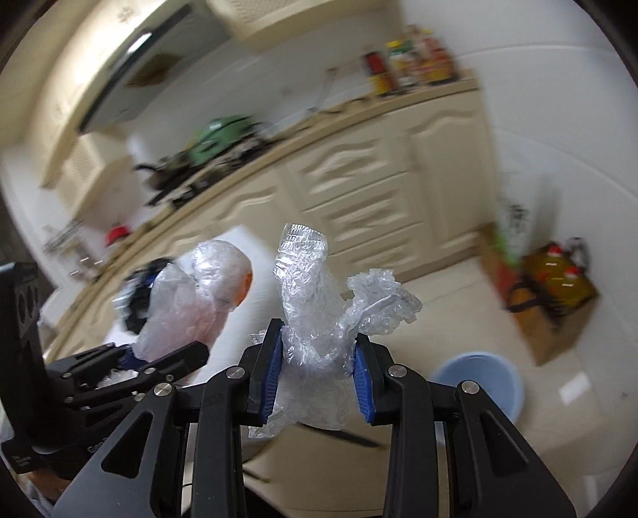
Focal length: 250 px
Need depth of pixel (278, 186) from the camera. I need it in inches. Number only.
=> 33.7
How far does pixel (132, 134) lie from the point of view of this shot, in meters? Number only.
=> 1.188
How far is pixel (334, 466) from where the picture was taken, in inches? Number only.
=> 23.6
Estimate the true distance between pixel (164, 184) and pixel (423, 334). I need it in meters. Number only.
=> 1.344
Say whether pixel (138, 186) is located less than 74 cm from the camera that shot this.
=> No
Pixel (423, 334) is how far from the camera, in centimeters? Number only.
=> 87.4
